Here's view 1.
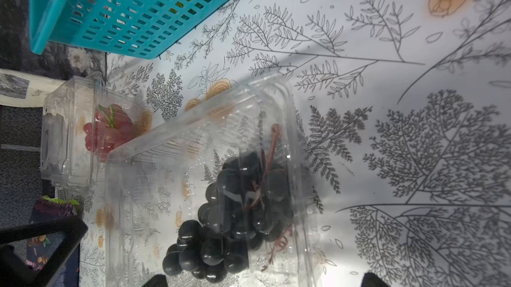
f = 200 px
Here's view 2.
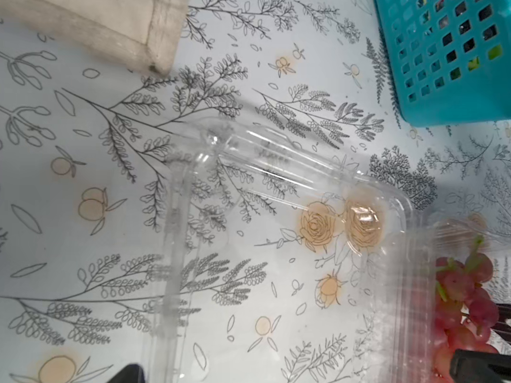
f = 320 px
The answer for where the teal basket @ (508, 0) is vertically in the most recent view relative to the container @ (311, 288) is up.
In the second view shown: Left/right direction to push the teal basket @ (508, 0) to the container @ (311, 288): left.
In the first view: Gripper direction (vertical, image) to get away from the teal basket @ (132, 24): down.
